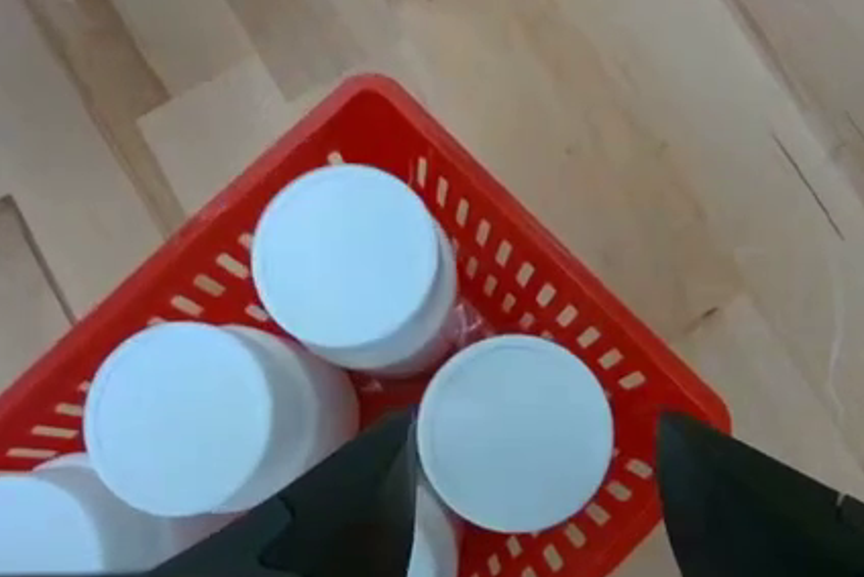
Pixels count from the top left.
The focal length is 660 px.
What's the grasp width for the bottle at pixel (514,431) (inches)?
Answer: Around 1.4 inches.
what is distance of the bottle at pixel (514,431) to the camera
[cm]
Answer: Around 11.9 centimetres.
